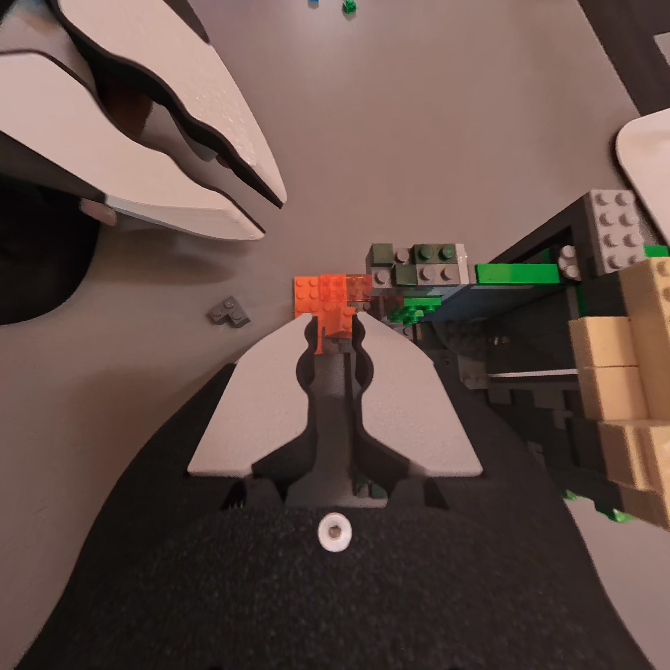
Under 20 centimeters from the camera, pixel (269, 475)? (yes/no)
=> Yes
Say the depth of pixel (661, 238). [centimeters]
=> Looks like 19.9 centimeters.
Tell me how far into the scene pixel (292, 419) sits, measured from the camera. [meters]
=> Maybe 0.075 meters.
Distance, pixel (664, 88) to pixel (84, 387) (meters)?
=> 0.464 meters or so.
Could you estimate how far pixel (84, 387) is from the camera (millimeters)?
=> Close to 158 millimeters.
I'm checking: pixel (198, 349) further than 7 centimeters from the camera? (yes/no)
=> Yes
